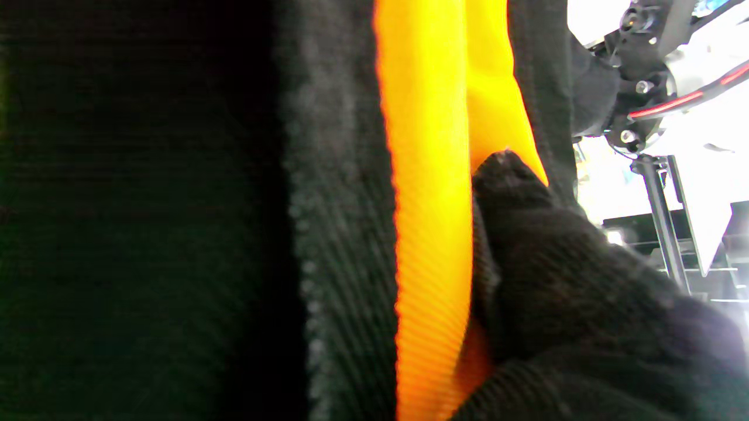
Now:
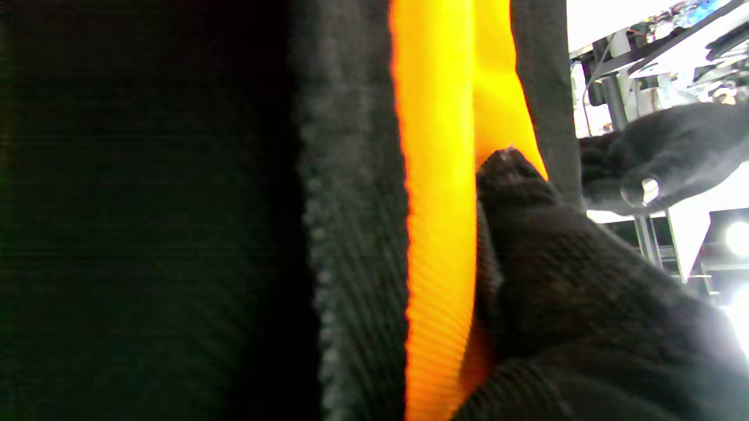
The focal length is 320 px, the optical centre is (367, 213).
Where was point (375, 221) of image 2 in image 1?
moved
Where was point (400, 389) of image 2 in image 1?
moved
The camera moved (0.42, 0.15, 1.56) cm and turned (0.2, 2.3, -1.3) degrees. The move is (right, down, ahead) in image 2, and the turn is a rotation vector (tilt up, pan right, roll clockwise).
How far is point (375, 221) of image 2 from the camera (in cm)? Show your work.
Same point in image 1: it moved, so can't triangulate
Estimated depth ≈ 7.3 cm
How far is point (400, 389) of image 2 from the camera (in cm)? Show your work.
Same point in image 1: it moved, so can't triangulate
Estimated depth ≈ 7.4 cm
